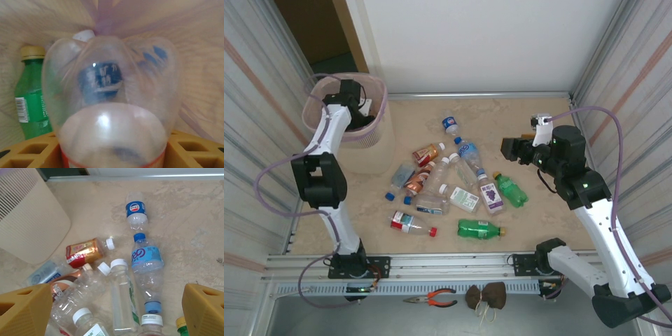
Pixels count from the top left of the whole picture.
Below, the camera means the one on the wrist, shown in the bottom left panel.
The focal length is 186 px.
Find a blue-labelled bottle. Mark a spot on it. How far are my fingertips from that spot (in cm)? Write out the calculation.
Where the fingertips would meet: at (117, 292), depth: about 9.4 cm
Blue-labelled bottle: at (147, 259), depth: about 40.7 cm
Ahead = object depth - fingertip depth = 40.7 - 9.4 = 31.3 cm
Right of the fingertips: about 6.8 cm
Down from the fingertips: about 4.1 cm
Straight-line distance = sqrt(ahead^2 + right^2 + down^2) = sqrt(31.3^2 + 6.8^2 + 4.1^2) = 32.3 cm
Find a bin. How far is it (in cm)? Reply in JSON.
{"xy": [18, 226], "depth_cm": 47.3}
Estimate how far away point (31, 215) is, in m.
0.490
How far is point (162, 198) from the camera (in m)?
0.573
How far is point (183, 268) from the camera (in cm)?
41.9
